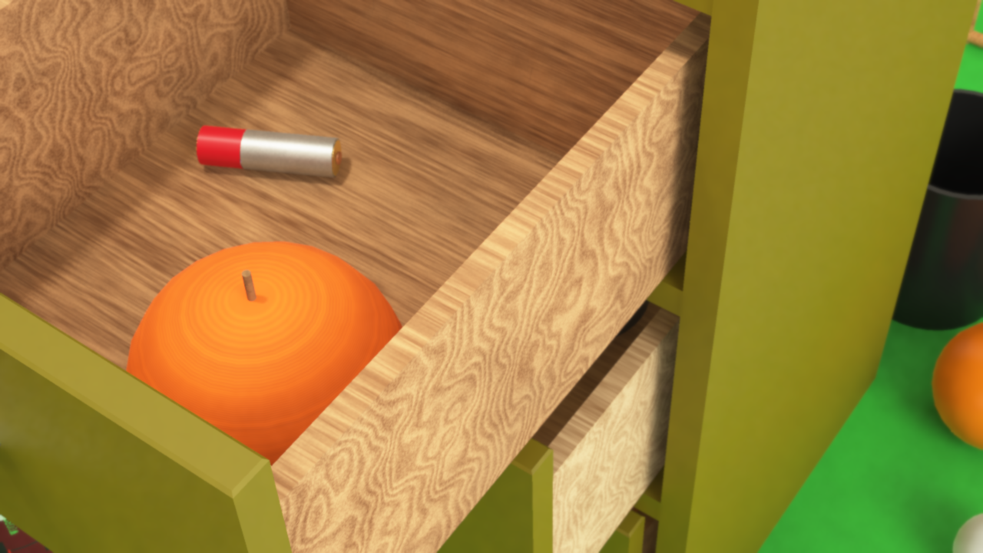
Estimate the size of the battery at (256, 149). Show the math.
Real size ≈ 5.2 cm
Edges: (196, 144), (341, 158)
Size in the image = √((341 - 196)² + (158 - 144)²) = 146 px
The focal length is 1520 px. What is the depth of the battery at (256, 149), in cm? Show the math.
Distance from the camera = focal length × real size / size in the image = 1520 × 5.2 / 146 = 54.1 cm
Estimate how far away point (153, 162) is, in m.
0.556
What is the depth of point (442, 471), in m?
0.426
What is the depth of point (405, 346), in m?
0.380
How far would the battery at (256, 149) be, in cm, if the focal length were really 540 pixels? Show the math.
Distance from the camera = focal length × real size / size in the image = 540 × 5.2 / 146 = 19.2 cm
